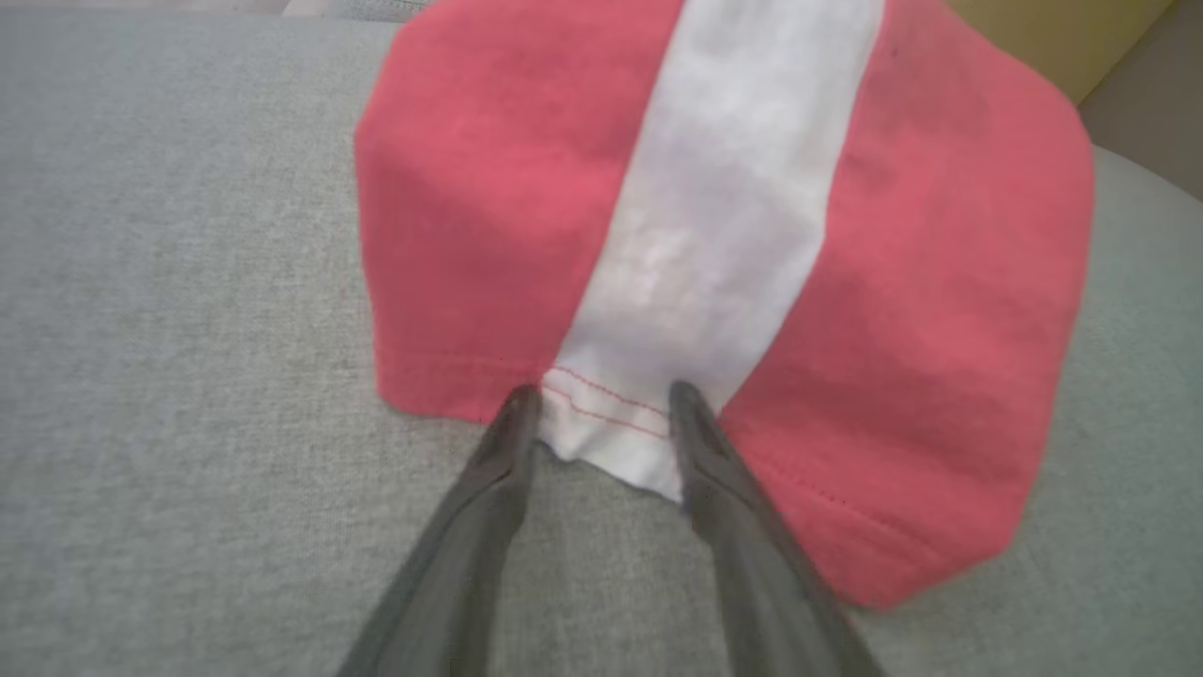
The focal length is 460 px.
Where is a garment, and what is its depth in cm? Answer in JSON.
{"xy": [745, 198], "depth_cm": 8.2}
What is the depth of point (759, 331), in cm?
9.0
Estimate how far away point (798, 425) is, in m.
0.098
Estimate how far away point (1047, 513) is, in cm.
12.2
